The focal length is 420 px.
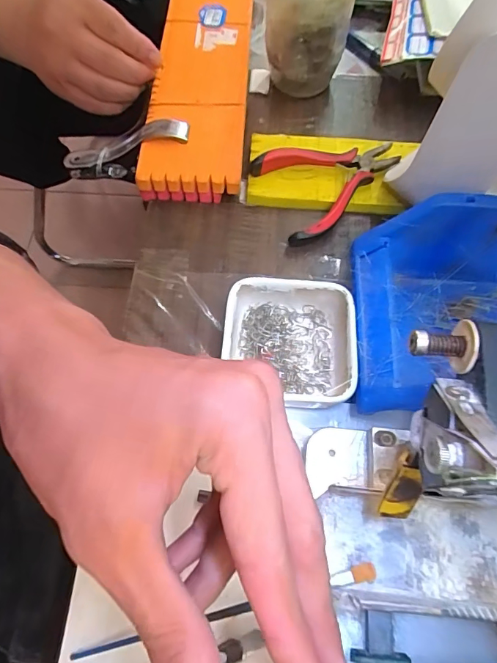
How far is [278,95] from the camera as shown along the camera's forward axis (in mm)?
408

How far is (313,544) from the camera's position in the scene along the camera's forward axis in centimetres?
12.8

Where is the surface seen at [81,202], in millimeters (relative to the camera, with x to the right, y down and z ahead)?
(-161, -124, 408)

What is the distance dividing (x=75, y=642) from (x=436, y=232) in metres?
0.309

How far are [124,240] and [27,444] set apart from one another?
0.333 meters

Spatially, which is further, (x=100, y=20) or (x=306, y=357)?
(x=100, y=20)

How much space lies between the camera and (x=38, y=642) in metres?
0.291

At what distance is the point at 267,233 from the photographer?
33.0 centimetres

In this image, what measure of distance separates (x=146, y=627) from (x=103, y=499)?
0.118ft

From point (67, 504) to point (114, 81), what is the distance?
0.363 metres

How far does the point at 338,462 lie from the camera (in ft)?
0.784

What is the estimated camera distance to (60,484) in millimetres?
117

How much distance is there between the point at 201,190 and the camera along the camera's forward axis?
1.099 feet

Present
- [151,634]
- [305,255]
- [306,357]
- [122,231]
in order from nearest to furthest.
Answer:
[151,634] → [306,357] → [305,255] → [122,231]

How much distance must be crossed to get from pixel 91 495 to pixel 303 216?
28.2cm

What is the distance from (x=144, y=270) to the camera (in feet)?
1.039

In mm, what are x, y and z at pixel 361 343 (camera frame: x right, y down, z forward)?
(69, 8, 256)

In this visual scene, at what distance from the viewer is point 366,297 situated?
0.876 ft

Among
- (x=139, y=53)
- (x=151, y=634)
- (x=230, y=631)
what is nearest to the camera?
(x=151, y=634)

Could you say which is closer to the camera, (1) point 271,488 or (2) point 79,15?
(1) point 271,488

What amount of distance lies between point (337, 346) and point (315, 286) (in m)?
0.043

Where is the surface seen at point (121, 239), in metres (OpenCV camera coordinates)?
(-0.129, -0.093, 0.427)

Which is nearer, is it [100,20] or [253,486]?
[253,486]
